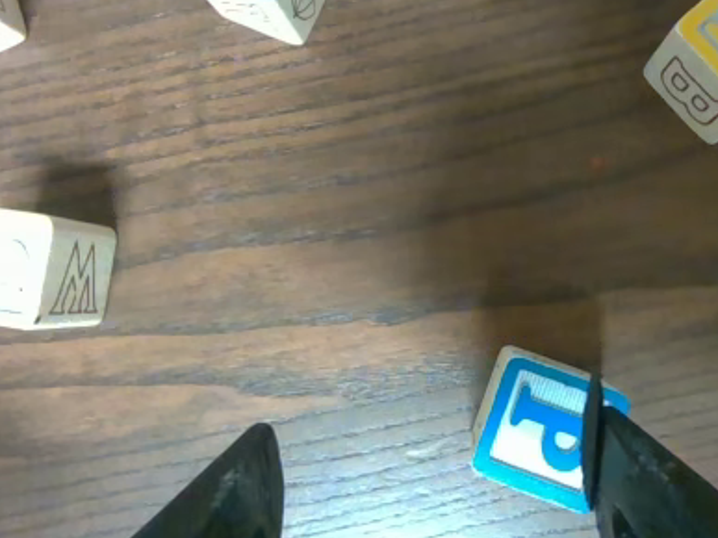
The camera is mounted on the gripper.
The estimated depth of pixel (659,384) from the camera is 16.1 cm.
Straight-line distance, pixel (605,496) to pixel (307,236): 11.7 cm.
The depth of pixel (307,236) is 18.2 cm.
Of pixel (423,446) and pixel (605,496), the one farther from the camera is pixel (423,446).
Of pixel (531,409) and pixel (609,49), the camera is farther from pixel (609,49).
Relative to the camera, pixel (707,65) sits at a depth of 13.5 cm.
